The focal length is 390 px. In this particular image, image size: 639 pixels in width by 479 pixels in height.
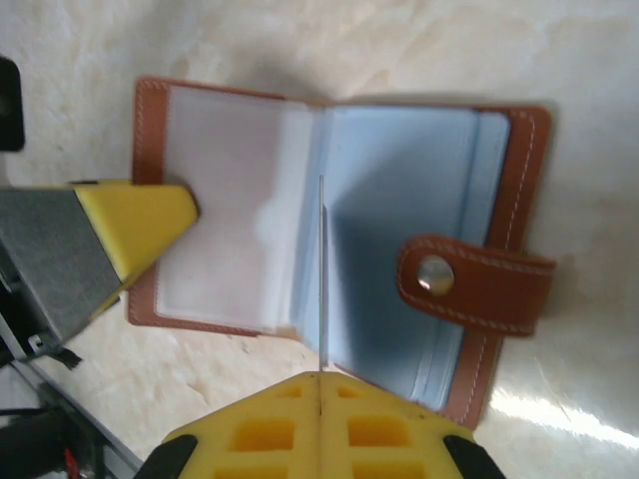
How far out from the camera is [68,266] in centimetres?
13.7

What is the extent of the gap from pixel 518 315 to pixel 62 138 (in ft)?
1.49

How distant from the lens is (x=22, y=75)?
0.50 meters

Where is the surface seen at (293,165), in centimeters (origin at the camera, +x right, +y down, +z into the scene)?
(-1.1, -3.2, 15.9)

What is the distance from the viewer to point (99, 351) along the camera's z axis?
1.198 feet

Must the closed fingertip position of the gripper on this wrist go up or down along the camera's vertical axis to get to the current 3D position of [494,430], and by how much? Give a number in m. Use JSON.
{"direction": "down", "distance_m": 0.025}

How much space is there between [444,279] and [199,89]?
11.8 centimetres

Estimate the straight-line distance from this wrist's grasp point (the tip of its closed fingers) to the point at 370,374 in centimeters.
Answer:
5.1

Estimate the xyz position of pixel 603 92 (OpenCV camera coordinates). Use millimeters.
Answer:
(74, -40, 101)

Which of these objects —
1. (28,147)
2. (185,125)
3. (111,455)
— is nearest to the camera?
(185,125)

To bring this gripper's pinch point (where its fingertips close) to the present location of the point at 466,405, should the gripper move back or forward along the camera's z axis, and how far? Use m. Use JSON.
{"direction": "forward", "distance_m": 0.032}

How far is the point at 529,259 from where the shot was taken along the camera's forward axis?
0.11 meters

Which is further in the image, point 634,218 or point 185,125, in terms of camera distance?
point 185,125

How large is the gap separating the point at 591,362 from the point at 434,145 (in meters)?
0.08

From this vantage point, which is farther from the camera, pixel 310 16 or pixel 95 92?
pixel 95 92

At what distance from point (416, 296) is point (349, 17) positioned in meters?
0.11

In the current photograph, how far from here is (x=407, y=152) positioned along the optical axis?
0.13 meters

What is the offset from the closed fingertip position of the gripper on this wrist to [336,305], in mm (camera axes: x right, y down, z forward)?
(6, -12, 54)

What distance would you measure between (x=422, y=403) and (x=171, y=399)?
0.680 feet

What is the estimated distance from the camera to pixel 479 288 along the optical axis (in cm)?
10.9

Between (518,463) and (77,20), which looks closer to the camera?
(518,463)

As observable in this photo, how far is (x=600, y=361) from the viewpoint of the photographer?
0.346ft

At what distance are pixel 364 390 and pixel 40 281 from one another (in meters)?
0.12

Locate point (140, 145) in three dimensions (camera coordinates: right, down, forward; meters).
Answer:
(-0.074, -0.040, 0.160)

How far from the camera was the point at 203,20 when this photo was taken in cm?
22.1

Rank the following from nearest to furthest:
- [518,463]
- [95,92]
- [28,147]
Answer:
[518,463] → [95,92] → [28,147]

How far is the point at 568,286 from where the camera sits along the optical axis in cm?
11.0
